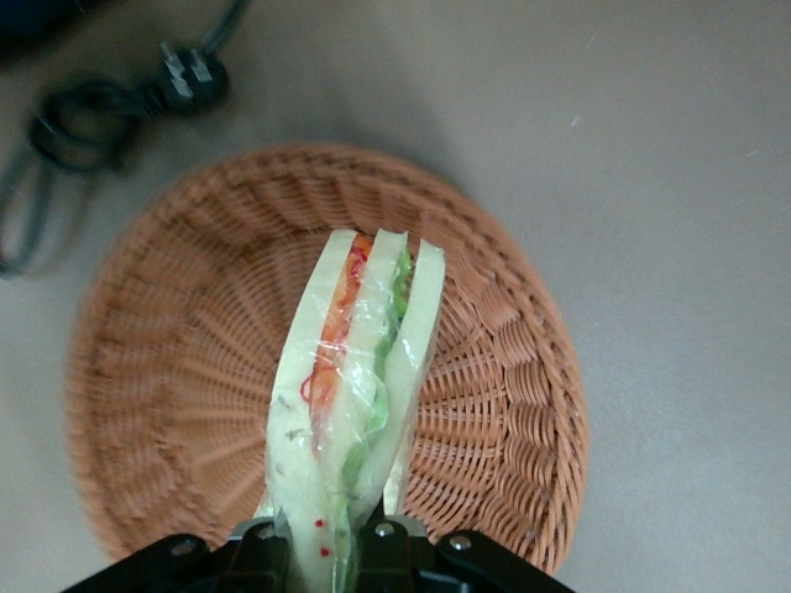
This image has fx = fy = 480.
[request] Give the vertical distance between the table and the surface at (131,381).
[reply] about 4.0 cm
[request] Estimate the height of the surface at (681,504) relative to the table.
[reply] about 0.0 cm
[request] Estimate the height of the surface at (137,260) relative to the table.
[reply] about 5.3 cm
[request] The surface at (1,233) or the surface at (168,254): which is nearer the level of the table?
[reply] the surface at (1,233)
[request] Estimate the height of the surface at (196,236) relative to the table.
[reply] about 4.2 cm
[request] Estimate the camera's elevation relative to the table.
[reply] about 28.2 cm
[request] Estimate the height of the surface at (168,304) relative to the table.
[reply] about 3.3 cm
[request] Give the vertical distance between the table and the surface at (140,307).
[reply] about 4.3 cm
